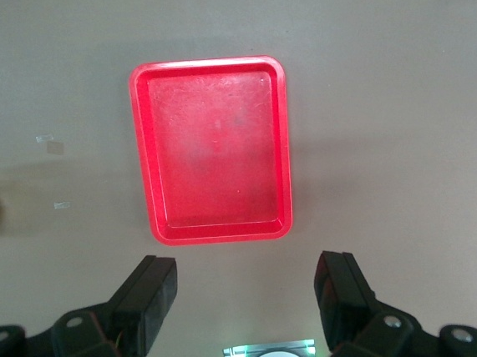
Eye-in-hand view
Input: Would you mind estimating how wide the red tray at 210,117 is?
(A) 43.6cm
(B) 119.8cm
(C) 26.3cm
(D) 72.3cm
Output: C
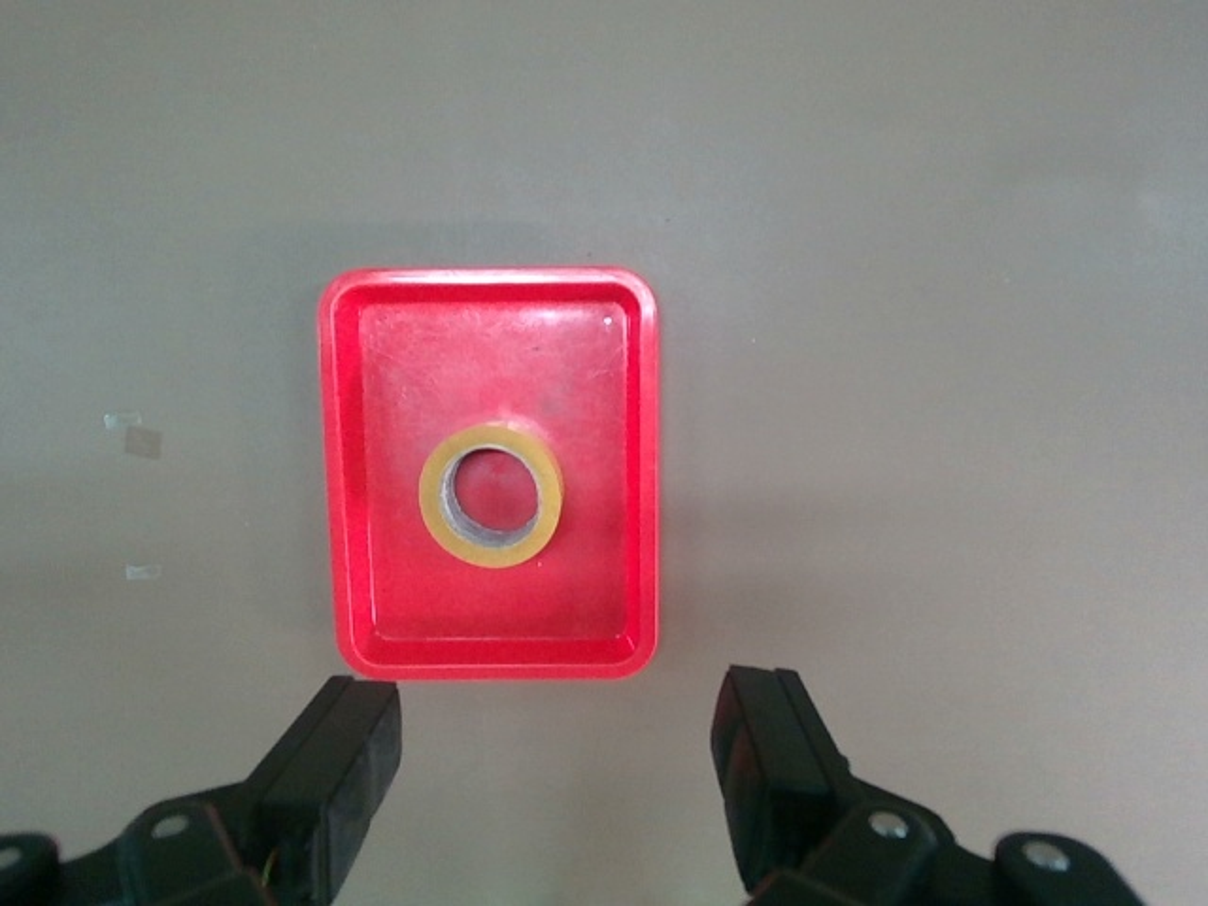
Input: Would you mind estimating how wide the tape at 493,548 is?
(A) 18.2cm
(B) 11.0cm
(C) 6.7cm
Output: B
